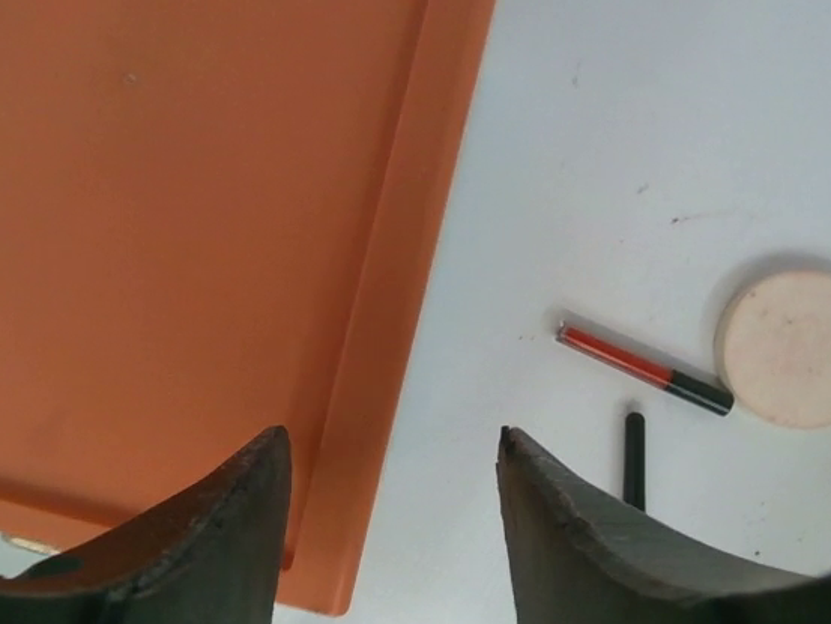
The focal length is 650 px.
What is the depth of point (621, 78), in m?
0.365
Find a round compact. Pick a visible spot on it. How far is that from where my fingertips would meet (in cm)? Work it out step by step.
Where the fingertips would meet: pixel (393, 441), depth ≈ 14.9 cm
Round compact: pixel (801, 327), depth ≈ 35.3 cm
Ahead = object depth − fingertip depth = 35.3 − 14.9 = 20.4 cm
Right of the fingertips ≈ 22.3 cm
Down from the fingertips ≈ -3.8 cm
Straight-line distance = √(ahead² + right² + down²) = √(20.4² + 22.3² + (-3.8)²) = 30.5 cm
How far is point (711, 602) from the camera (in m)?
0.047
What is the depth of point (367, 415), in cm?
15.3
